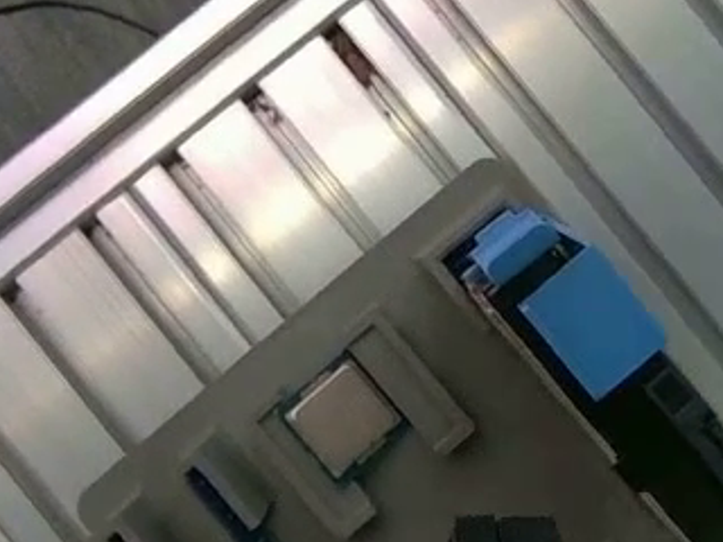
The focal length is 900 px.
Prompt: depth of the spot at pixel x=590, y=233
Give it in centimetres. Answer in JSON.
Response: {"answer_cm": 34.0}

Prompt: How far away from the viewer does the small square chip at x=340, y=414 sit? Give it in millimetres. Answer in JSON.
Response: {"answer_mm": 332}

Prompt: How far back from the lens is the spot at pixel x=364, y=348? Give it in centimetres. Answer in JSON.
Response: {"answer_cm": 33.3}

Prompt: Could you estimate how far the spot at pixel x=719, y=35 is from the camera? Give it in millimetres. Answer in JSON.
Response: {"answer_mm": 337}

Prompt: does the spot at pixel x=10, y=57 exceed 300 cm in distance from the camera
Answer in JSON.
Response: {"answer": false}

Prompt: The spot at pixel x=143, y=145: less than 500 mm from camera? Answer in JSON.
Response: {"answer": true}

